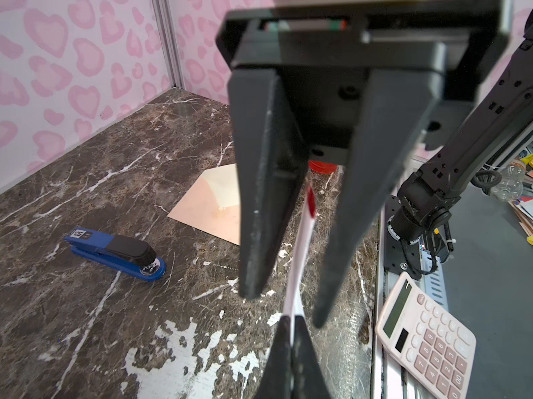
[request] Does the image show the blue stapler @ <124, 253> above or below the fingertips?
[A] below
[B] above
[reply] [B]
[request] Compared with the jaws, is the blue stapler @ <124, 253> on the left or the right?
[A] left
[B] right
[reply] [A]
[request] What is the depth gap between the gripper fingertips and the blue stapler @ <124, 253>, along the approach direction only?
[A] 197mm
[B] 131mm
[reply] [A]
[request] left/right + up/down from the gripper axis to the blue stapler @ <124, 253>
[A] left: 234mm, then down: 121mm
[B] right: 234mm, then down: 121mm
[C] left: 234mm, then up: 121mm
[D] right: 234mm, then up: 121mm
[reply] [A]
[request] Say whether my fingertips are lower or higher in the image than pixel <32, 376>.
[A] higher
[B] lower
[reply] [A]
